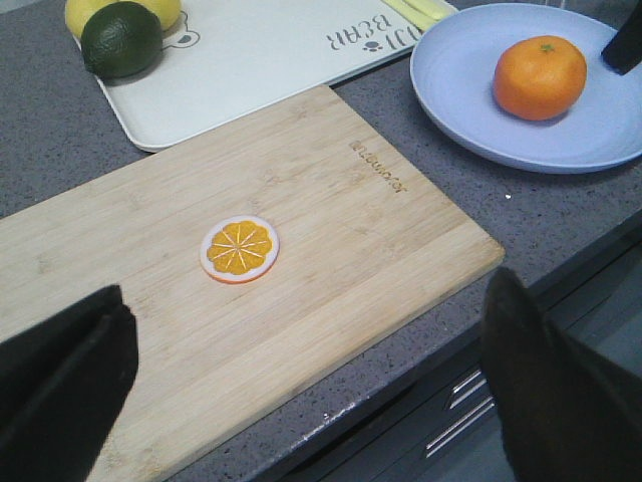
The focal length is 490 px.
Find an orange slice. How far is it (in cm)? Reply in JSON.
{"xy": [239, 248], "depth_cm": 35.5}
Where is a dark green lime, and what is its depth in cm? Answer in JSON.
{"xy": [121, 39], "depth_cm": 48.0}
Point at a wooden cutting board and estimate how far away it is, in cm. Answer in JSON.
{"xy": [377, 246], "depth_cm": 35.6}
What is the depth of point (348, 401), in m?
0.296
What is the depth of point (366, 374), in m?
0.306
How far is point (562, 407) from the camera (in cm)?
7.7
